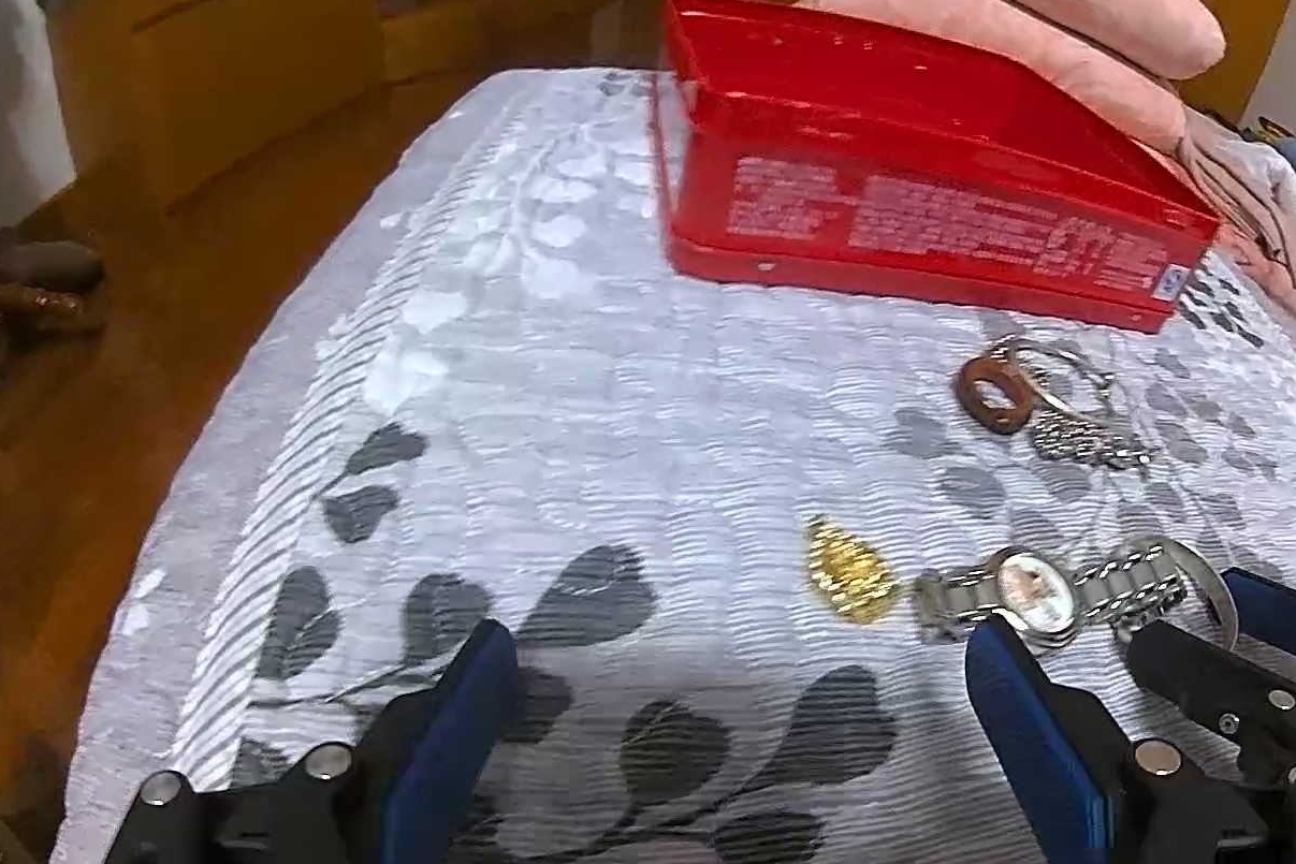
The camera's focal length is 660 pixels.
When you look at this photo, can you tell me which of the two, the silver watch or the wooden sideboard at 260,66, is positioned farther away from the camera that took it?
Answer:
The wooden sideboard.
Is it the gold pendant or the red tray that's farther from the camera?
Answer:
The red tray.
